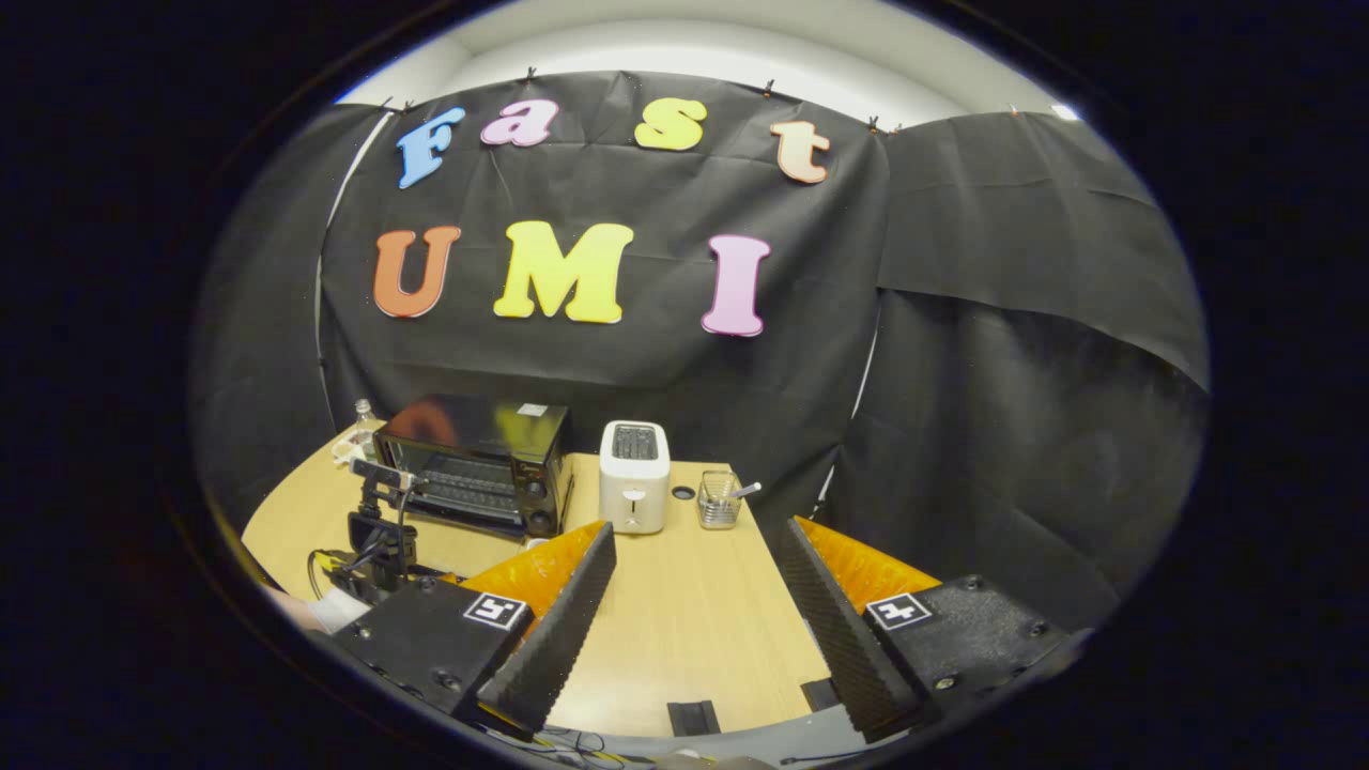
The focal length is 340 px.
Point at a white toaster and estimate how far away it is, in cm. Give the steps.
Position in the image: (634, 452)
Opposite edges: (600, 476), (667, 476)
Span in pixels = 667 - 600 = 67 px
Actual span: about 11.3 cm
Distance from the camera = focal length * actual span / span in pixels = 340 * 11.3 / 67 = 57.3 cm
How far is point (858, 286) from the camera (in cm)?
87.1
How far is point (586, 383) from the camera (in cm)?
89.9
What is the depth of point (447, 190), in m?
0.651
